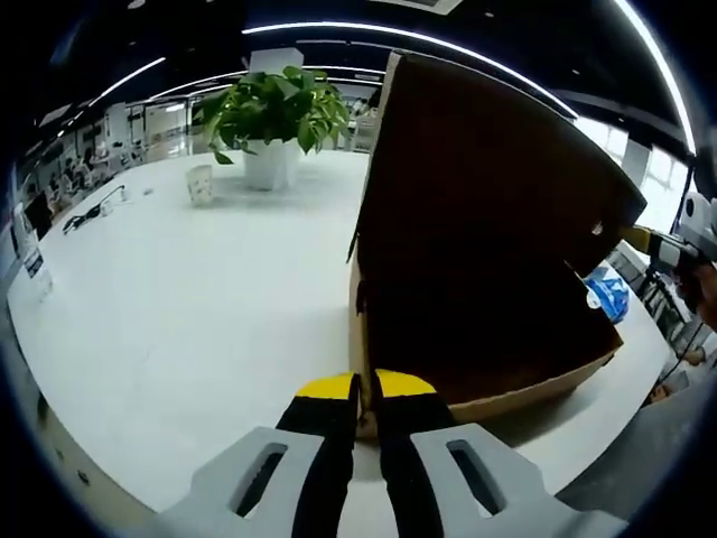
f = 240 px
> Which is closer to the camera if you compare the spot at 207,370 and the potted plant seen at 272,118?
The spot at 207,370
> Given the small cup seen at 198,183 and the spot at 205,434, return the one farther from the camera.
The small cup seen at 198,183
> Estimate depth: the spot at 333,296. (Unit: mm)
274 mm
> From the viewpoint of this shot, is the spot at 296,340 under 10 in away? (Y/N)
Y
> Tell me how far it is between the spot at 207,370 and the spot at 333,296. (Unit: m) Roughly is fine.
0.16 m
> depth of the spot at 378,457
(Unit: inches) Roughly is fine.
5 in
